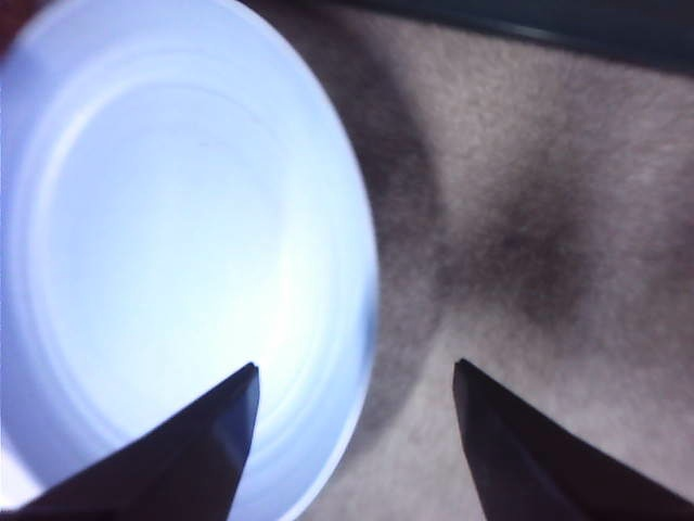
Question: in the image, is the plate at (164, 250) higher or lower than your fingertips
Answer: Higher.

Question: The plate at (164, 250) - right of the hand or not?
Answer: No.

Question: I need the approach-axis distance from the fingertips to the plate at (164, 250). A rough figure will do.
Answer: 8 centimeters.

